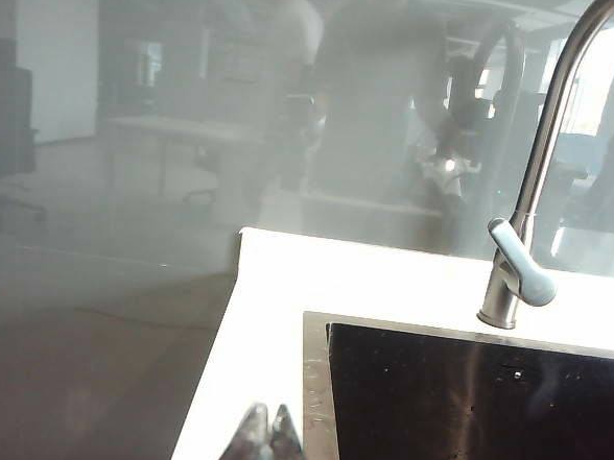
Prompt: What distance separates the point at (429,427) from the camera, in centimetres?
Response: ~53.8 centimetres

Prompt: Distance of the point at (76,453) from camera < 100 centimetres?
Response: yes

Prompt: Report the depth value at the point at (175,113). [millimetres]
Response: ~596 millimetres

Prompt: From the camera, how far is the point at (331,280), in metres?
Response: ~0.641 metres

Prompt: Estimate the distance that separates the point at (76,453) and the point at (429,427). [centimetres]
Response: ~53.0 centimetres

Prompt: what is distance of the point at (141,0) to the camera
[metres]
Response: ~0.559 metres

